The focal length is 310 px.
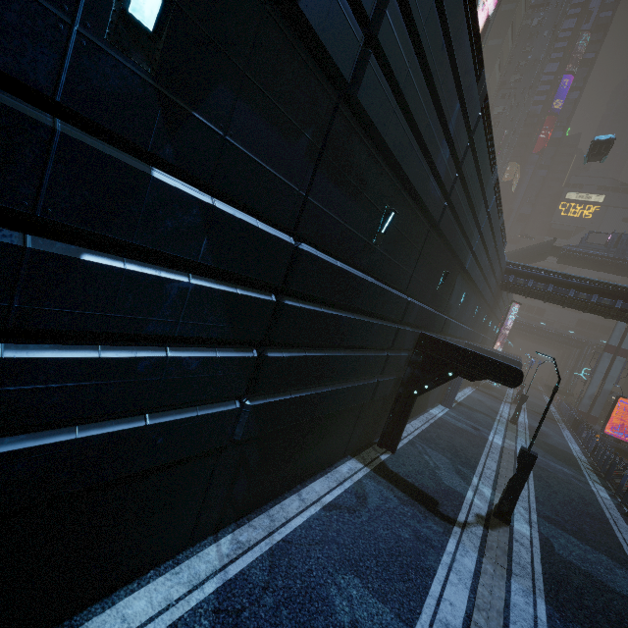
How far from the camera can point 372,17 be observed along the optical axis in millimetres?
4836

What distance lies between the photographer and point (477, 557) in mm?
8297

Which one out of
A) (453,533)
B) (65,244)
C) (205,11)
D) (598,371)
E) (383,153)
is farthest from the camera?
(598,371)

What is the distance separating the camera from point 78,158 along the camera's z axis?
257 centimetres

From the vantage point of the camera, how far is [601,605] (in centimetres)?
809

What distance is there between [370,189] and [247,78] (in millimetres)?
3450

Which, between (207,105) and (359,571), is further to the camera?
(359,571)

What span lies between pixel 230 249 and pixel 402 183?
17.0 feet

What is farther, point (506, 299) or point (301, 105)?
point (506, 299)

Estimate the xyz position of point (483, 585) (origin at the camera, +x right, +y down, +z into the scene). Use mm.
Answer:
(3976, 6372, 7375)

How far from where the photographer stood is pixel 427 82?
666cm

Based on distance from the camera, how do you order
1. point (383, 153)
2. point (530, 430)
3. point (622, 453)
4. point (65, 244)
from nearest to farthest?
point (65, 244) < point (383, 153) < point (530, 430) < point (622, 453)

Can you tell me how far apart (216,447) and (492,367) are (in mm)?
9497

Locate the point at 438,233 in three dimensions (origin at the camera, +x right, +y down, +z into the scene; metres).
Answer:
(4.12, -2.69, 10.42)

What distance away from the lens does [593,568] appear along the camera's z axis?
9555 mm

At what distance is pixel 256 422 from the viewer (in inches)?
226

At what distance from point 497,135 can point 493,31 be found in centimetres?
1790

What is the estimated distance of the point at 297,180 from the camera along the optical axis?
484 centimetres

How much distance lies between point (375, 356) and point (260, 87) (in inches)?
285

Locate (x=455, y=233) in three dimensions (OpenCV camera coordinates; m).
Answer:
(5.22, -2.98, 11.57)

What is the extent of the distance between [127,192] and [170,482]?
13.9ft

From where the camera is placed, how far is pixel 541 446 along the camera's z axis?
21.1 m

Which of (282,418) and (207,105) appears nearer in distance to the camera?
(207,105)
